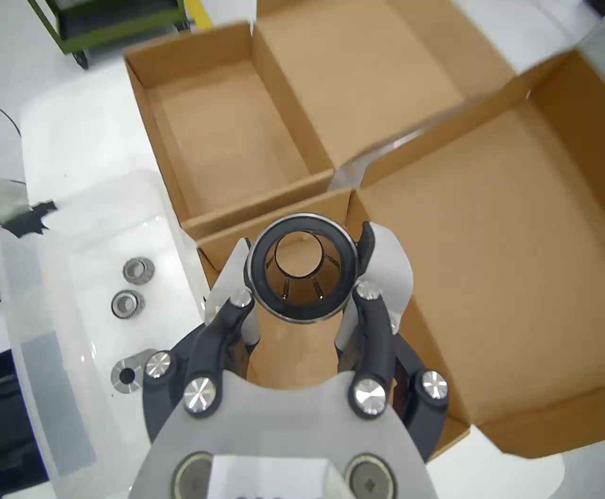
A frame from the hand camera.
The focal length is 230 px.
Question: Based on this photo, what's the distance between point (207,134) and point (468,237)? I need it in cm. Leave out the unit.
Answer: 39.8

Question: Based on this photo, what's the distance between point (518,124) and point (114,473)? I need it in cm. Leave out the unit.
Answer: 61.9

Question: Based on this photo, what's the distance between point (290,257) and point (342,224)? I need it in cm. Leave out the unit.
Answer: 9.6

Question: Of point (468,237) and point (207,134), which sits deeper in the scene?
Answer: point (207,134)

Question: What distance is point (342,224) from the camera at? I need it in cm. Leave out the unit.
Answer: 34.9

